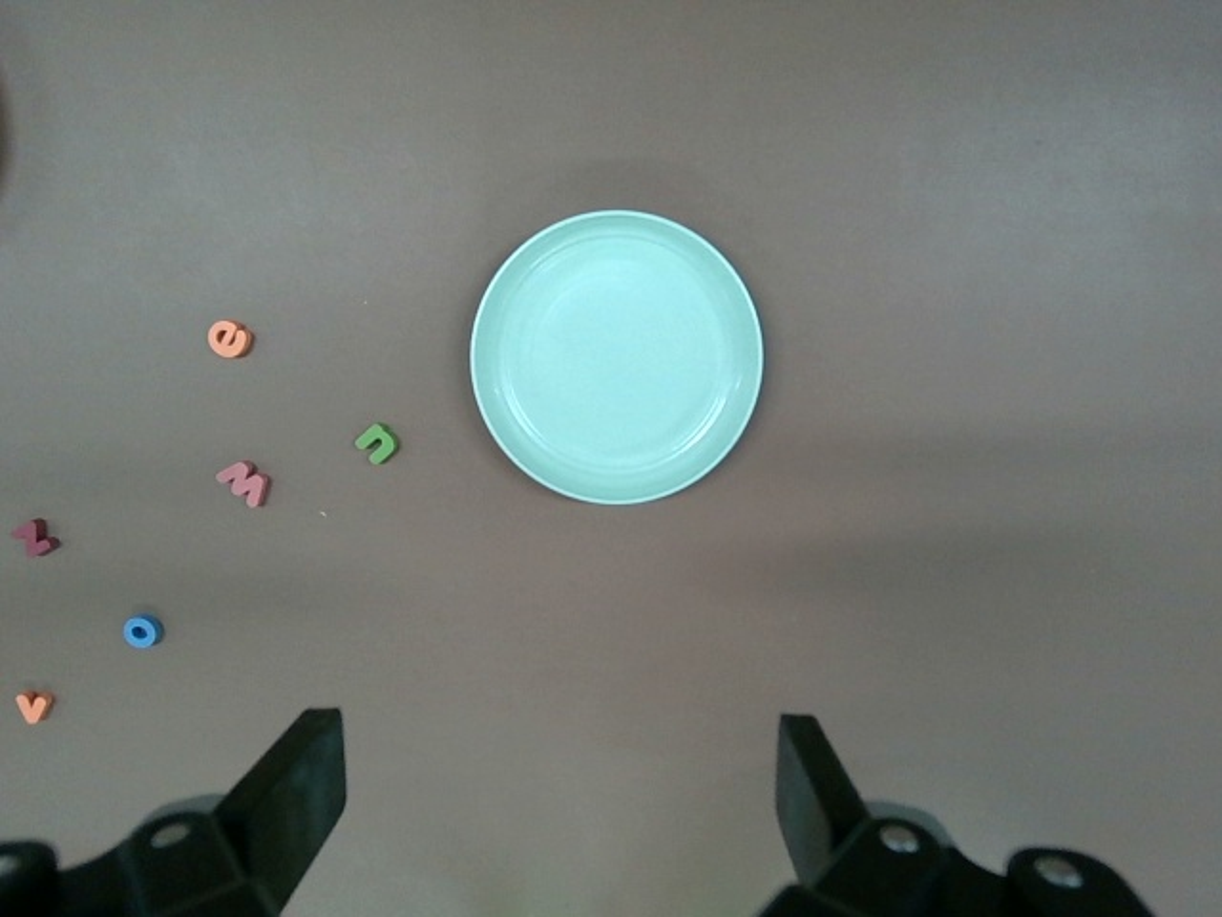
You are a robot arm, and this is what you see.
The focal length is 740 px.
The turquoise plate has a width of 19.7 cm.
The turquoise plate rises 2.1 cm from the table.
